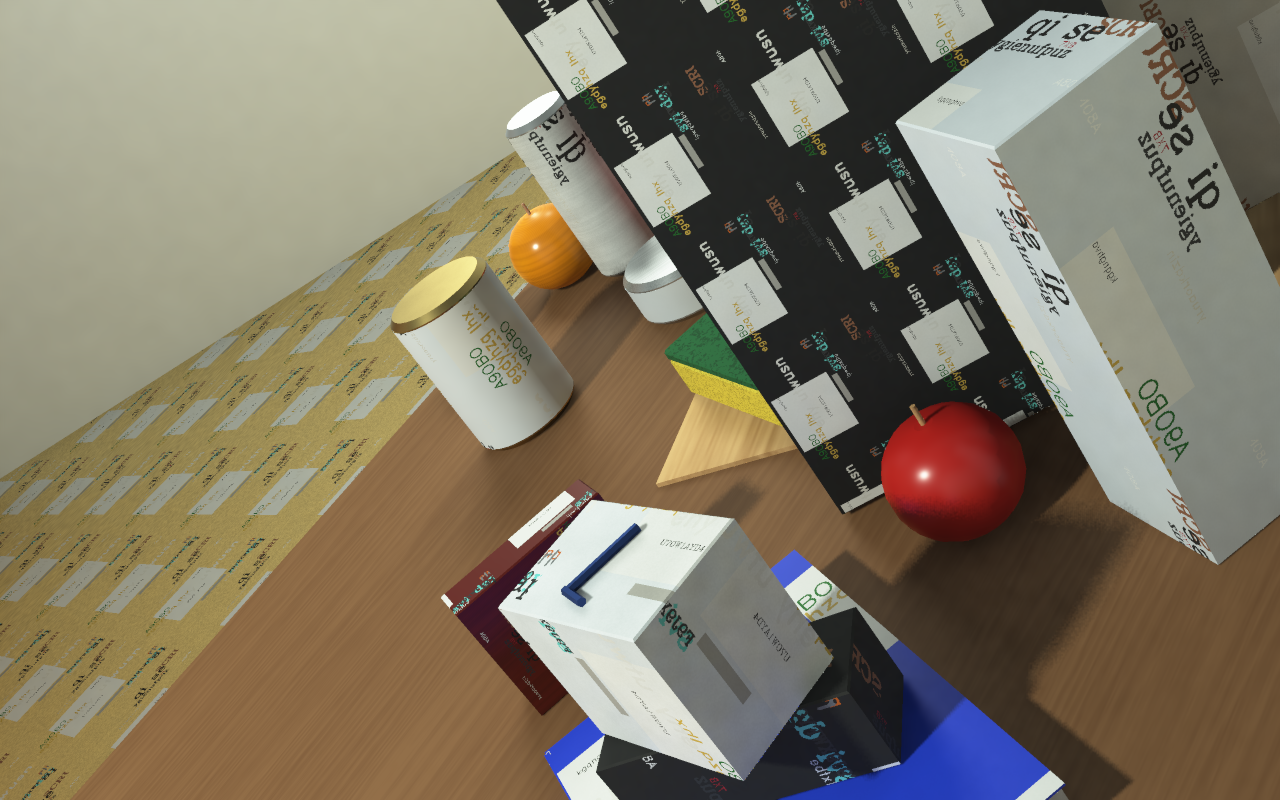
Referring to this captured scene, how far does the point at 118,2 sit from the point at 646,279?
342.9 centimetres

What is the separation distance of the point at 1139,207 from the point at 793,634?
0.187 m

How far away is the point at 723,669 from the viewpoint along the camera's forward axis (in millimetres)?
524

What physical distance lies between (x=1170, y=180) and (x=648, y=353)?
514 millimetres

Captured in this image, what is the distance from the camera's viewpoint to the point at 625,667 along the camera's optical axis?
20.65 inches

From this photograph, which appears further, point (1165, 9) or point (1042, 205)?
point (1165, 9)

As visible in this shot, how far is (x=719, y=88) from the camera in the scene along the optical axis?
63.0 cm

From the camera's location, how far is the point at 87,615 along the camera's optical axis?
10.831ft

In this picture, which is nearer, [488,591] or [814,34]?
[814,34]

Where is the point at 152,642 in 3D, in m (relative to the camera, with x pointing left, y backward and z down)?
(0.942, -2.986, 0.469)

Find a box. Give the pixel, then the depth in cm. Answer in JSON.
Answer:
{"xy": [1119, 265], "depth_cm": 52.2}

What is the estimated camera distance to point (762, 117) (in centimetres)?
63.6

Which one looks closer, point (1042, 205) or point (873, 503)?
point (1042, 205)

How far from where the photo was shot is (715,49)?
622 mm

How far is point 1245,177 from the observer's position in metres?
0.732

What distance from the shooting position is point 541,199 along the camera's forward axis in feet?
12.419

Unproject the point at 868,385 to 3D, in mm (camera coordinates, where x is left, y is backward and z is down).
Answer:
(-103, -698, -7)

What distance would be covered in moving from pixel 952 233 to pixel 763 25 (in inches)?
4.89
